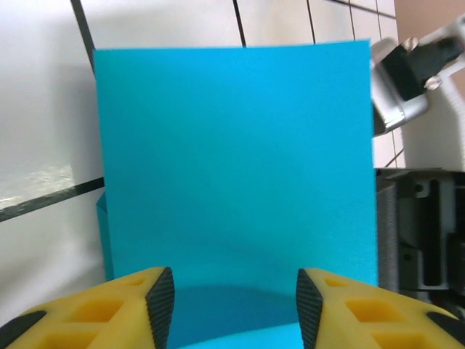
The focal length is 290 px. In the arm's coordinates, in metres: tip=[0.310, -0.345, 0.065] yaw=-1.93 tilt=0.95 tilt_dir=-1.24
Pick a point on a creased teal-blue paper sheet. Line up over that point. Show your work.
Creased teal-blue paper sheet: at (240, 176)
Spot straight below the gripper: (146, 257)
Error right in the image ≈ 0.001 m
Error up in the image ≈ 0.035 m
Image right, in the arm's axes = (cos(yaw), sin(yaw)) = (cos(-1.93), sin(-1.93)) = (-0.352, -0.936)
Image up, in the arm's axes = (-sin(yaw), cos(yaw)) = (0.936, -0.352)
Move = error right × image right + error up × image up = 0.001 × (-0.352, -0.936) + 0.035 × (0.936, -0.352) = (0.032, -0.013) m
Goal = tip + move = (0.310, -0.345) + (0.032, -0.013) = (0.342, -0.358) m
Length of the move = √(0.032² + (-0.013)²) = 0.035 m
Lined up before the move (within 0.02 m)? 0.035 ≥ 0.02, so no
